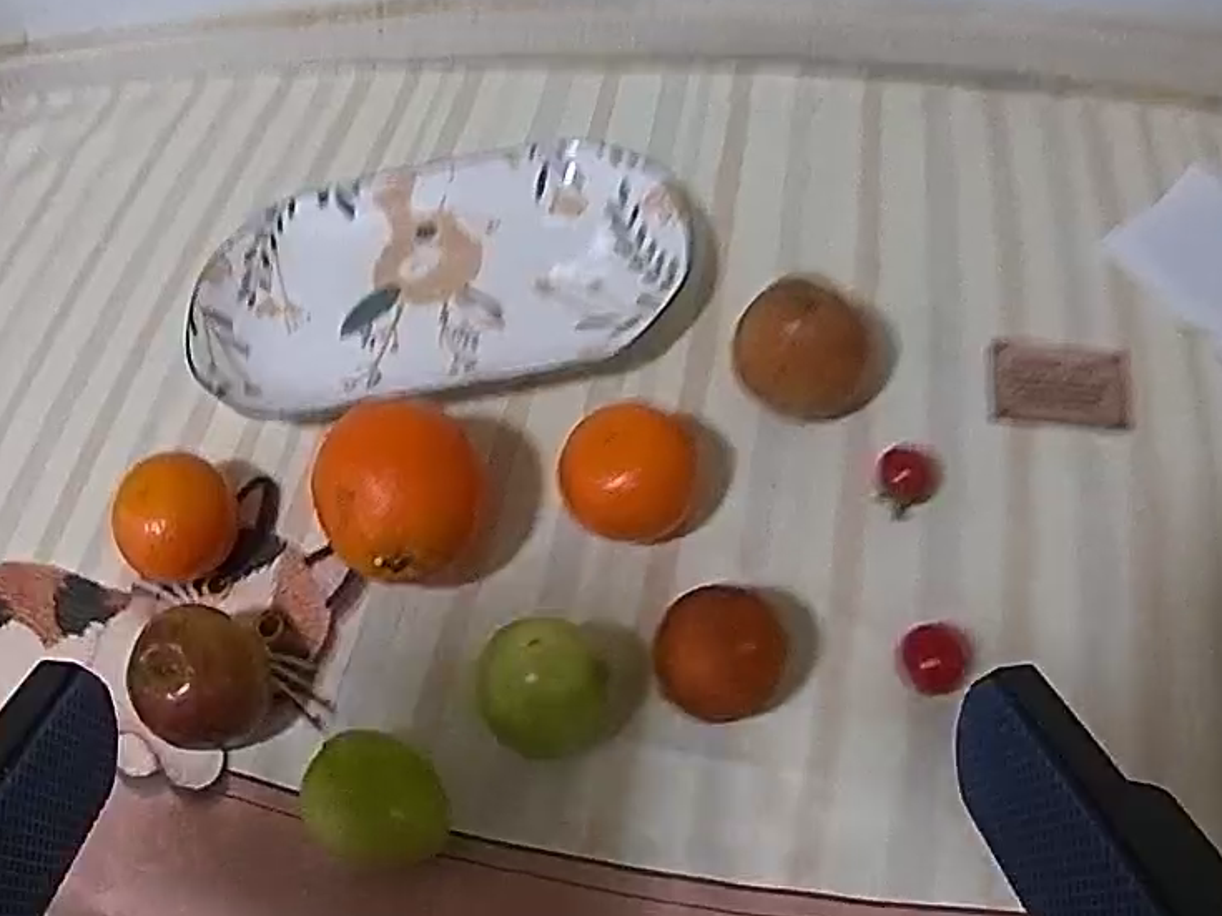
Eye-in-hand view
Query: On the horizontal interval spanning the centers of the small red tomato @ (931, 657) and the orange @ (394, 484), which end, left or right, is the orange @ (394, 484) at?
Result: left
Query: If both were equally far from the lens, would the plate @ (497, 266) block more of the view behind it than the orange @ (394, 484)?
Result: yes
Query: Would making a life-size cutout of the orange @ (394, 484) as large as the plate @ (497, 266) really is require scaling it up?
Result: yes
Query: From the camera's view, which side of the orange @ (394, 484) should you push, left or right, to slide it away from the small red tomato @ (931, 657)?
Result: right
Query: A graduated filter darkens the photo progressively toward its bottom edge. Which of the small red tomato @ (931, 657) or the orange @ (394, 484) gets darkened more?
Result: the small red tomato
